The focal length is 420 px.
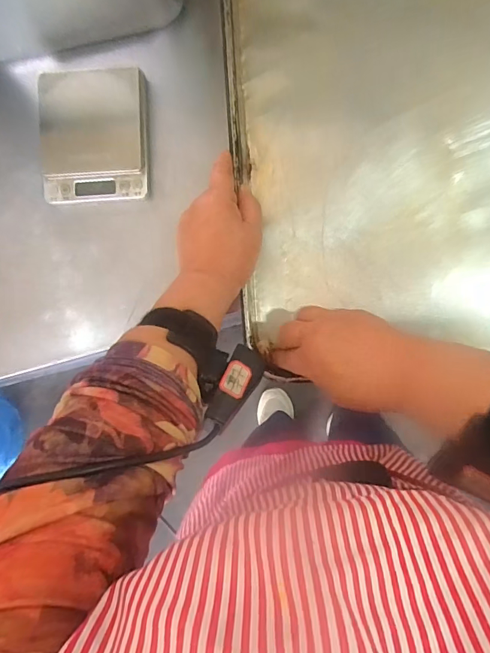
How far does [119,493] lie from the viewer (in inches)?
9.05

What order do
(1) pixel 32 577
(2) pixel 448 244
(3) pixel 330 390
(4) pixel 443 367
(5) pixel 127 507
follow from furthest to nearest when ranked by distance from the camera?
(2) pixel 448 244 > (3) pixel 330 390 > (4) pixel 443 367 > (5) pixel 127 507 > (1) pixel 32 577

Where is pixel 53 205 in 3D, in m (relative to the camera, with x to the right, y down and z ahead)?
(-0.191, -0.121, 0.417)

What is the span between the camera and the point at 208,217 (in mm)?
346

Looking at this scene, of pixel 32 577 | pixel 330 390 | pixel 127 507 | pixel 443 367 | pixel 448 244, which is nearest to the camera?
pixel 32 577

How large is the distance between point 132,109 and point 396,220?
27.3 centimetres

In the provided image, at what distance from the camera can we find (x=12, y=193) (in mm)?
427

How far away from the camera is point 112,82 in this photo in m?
0.396

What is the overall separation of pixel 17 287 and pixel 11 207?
8.2 cm

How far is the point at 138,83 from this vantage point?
1.304 feet

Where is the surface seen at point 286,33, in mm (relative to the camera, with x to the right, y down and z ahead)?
(40, -284, 404)

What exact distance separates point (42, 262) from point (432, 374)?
0.376 metres

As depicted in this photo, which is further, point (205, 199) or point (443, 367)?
point (205, 199)

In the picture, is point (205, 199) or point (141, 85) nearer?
point (205, 199)

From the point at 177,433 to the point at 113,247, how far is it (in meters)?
0.221

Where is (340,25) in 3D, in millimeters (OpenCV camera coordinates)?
(91, -288, 398)

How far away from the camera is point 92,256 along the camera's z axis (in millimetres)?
418

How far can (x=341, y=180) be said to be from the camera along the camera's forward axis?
0.398 meters

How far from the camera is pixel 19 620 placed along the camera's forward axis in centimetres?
16.5

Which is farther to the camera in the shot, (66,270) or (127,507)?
(66,270)

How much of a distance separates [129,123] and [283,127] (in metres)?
0.147

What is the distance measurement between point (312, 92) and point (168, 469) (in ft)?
1.186

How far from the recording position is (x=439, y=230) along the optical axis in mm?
391
